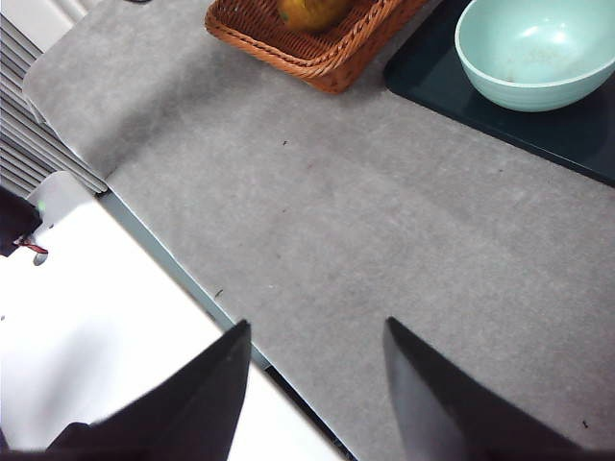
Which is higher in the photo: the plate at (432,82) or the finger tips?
The plate at (432,82)
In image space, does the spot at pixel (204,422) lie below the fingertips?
Yes
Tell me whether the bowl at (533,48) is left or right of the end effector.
Right
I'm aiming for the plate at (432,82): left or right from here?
Right
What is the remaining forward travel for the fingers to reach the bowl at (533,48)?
29 centimeters
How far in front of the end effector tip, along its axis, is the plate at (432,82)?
31 centimeters
